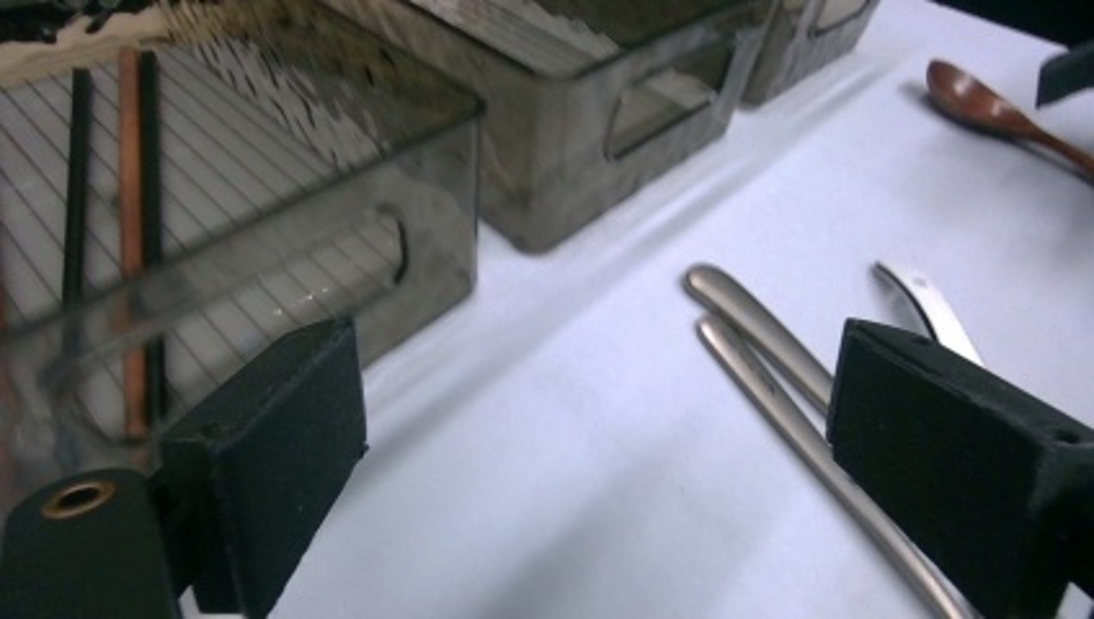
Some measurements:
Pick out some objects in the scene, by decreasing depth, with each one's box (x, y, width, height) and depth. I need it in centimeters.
1. brown wooden spoon: [926, 59, 168, 119], 32.6 cm
2. black chopstick: [62, 70, 31, 240], 25.1 cm
3. clear gray plastic bin: [0, 0, 482, 516], 24.4 cm
4. brown wooden chopstick: [119, 49, 31, 392], 23.9 cm
5. silver metal utensil: [875, 260, 108, 106], 20.9 cm
6. silver metal utensil: [699, 317, 274, 302], 20.1 cm
7. clear gray plastic bin: [325, 0, 446, 253], 18.2 cm
8. black chopstick: [139, 52, 31, 371], 17.0 cm

